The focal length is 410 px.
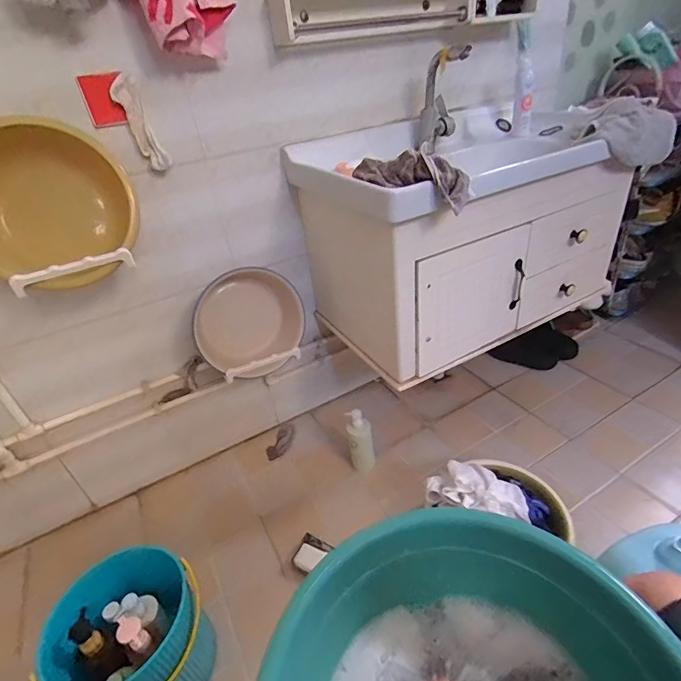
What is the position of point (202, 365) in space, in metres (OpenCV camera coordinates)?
(-0.392, 0.071, 1.174)

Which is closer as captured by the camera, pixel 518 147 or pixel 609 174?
pixel 609 174

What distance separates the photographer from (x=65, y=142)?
2.518ft

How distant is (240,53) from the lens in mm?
886

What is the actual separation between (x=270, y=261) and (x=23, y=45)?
25.45 inches

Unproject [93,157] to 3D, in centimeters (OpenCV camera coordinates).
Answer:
(-47.2, -35.0, 78.9)

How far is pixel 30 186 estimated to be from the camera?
2.598ft

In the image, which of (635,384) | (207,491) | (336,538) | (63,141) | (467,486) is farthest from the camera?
(635,384)

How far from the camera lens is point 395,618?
57.9 centimetres

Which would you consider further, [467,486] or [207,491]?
[207,491]

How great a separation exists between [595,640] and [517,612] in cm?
9.7

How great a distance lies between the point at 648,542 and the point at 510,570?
0.315 metres

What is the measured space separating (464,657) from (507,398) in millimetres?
1023

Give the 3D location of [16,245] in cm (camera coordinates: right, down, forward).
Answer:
(-64.5, -18.9, 82.1)

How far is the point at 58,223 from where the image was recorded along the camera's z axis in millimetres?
835

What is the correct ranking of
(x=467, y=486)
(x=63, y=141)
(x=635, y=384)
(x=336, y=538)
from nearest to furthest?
(x=63, y=141), (x=467, y=486), (x=336, y=538), (x=635, y=384)

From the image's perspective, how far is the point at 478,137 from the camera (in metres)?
1.231

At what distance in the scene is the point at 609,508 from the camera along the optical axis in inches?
43.24

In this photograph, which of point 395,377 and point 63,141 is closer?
point 63,141

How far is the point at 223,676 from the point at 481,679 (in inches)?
26.55

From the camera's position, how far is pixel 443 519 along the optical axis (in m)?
0.544

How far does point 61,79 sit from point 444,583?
1105mm

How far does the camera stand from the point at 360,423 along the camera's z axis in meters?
1.204
